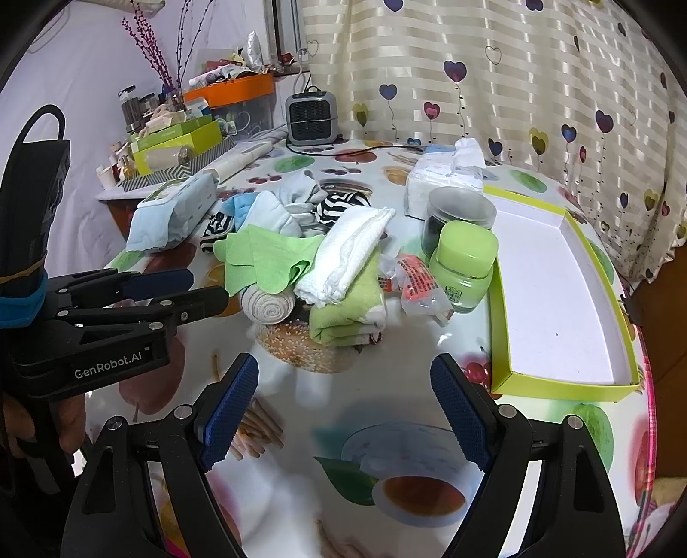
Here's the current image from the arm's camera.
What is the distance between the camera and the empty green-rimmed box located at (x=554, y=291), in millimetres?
213 mm
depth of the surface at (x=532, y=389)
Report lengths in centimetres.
13.9 cm
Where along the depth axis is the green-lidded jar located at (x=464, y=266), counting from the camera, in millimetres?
177 mm
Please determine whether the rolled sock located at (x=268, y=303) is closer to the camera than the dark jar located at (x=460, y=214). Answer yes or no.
yes
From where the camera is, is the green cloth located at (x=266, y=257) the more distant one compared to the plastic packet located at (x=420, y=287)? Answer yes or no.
yes
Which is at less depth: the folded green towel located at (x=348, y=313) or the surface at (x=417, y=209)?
the folded green towel located at (x=348, y=313)
